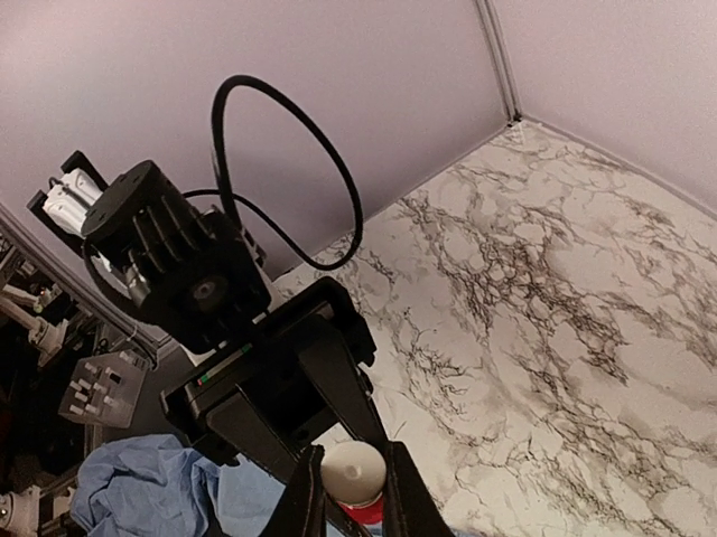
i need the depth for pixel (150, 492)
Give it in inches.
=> Around 19.9 in
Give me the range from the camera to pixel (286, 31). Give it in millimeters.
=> Around 584 mm
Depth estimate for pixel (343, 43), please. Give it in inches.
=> Around 24.8 in
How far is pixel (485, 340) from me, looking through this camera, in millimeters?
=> Around 498 mm
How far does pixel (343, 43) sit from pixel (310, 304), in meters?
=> Around 0.621 m
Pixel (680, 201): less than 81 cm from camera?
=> Yep
